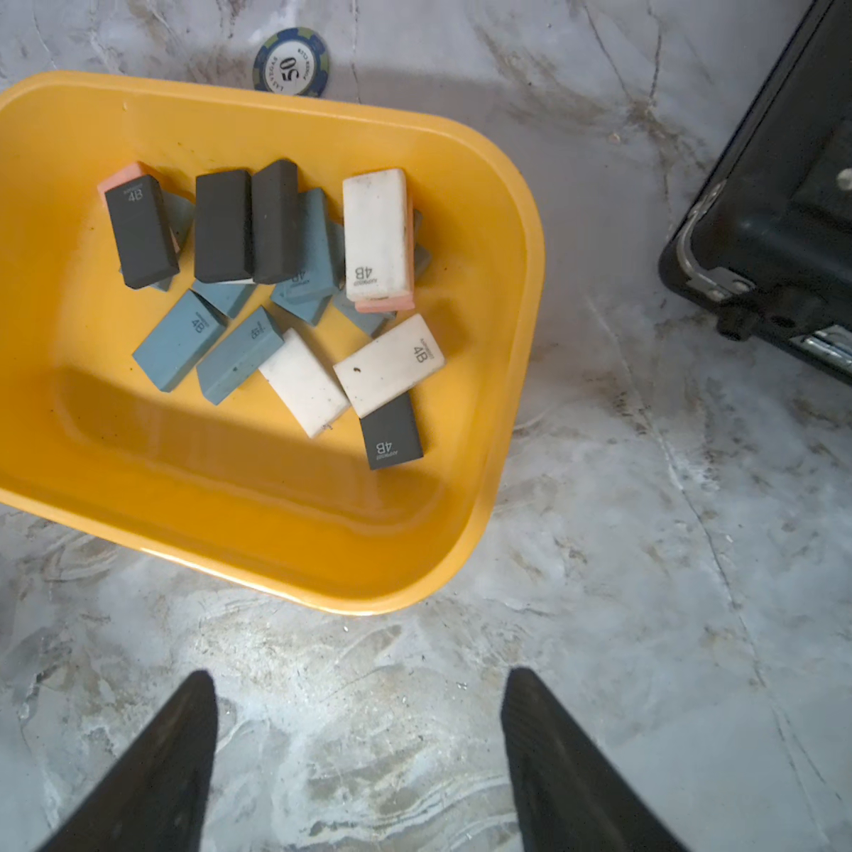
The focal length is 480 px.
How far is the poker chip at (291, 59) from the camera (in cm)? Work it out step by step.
Actual size ≈ 3.9 cm
Opposite edges: (255, 57), (329, 63)
Size in the image = √((329 - 255)² + (63 - 57)²) = 74 px
Depth = focal length × actual size / size in the image = 480 × 3.9 / 74 = 25.3 cm
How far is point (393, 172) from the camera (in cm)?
18.5
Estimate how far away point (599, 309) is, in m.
0.212
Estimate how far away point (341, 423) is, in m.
0.229
